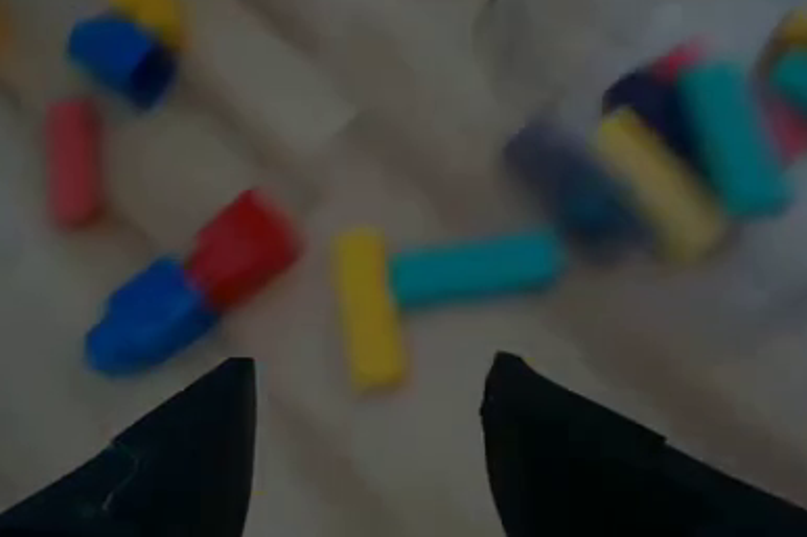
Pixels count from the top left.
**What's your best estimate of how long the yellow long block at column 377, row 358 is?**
~3 inches.

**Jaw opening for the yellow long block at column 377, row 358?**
~1 inch.

